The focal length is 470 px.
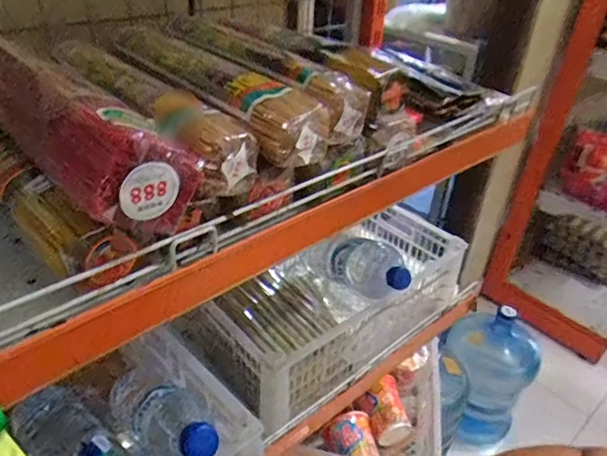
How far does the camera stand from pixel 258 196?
0.41 meters

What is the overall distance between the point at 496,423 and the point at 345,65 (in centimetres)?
134.6

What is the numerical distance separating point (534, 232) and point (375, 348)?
1.47 meters

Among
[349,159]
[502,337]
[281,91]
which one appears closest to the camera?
[281,91]

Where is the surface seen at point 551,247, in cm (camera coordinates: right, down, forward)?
(103.1, 8.0, 196.4)

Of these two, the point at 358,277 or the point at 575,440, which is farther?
the point at 575,440

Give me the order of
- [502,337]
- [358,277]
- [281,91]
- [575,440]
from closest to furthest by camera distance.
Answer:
[281,91], [358,277], [502,337], [575,440]

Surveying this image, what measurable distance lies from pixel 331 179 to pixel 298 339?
27.3 cm

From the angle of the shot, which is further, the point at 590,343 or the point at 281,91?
the point at 590,343

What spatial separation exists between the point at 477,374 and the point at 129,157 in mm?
1264

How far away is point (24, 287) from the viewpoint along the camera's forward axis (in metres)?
0.35

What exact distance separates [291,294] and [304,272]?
189 mm

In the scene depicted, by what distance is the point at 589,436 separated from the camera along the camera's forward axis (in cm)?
162.3

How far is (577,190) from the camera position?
5.130 ft

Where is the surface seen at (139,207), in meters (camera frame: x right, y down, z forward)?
(-0.104, -0.013, 0.300)

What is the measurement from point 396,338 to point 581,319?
4.755ft

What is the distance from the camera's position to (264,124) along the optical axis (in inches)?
14.42

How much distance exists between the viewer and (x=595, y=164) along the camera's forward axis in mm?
1504

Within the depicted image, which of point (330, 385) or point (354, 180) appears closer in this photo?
point (354, 180)

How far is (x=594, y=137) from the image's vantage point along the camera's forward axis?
1.58 meters

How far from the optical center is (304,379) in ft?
2.07

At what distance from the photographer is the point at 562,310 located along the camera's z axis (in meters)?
1.87

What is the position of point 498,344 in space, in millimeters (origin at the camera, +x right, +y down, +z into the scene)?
(553, 331, 1344)
